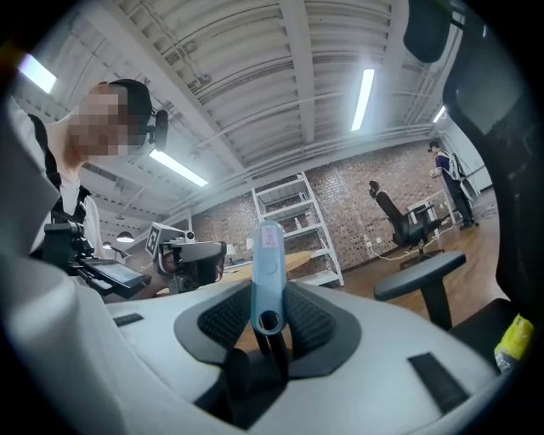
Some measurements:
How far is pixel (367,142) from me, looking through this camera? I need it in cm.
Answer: It's 243.9 cm away.
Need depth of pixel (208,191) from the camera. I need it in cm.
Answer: Looks like 288.2 cm.
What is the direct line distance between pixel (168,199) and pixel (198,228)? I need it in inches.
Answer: 50.4 in
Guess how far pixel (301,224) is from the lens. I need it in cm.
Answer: About 253.2 cm from the camera.
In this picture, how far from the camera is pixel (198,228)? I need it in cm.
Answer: 313.7 cm from the camera.
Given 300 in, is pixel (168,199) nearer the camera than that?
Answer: yes
